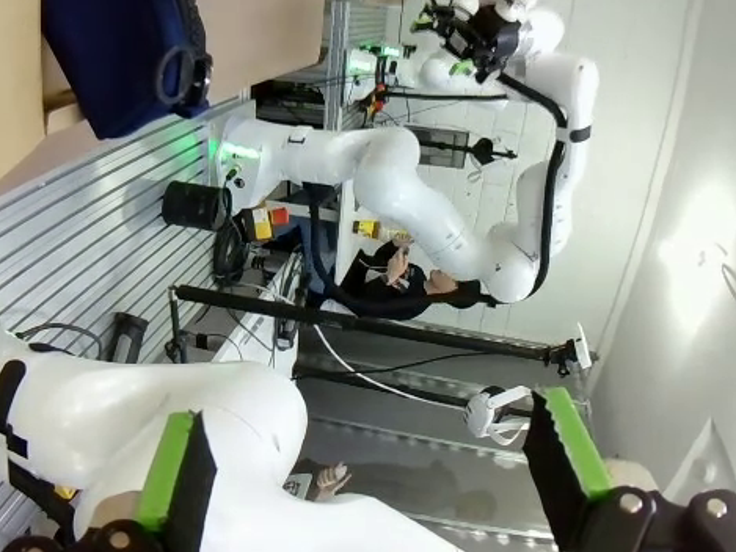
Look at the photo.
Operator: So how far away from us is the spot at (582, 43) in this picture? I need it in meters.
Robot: Roughly 3.05 m
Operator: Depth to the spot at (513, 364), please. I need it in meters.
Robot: Roughly 3.92 m
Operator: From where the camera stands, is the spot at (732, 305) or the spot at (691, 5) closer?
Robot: The spot at (732, 305)
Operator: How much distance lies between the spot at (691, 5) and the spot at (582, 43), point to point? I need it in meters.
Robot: Roughly 0.75 m
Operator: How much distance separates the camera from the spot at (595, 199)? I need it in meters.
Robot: Roughly 3.42 m
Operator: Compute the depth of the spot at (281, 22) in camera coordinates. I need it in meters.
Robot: Roughly 0.92 m
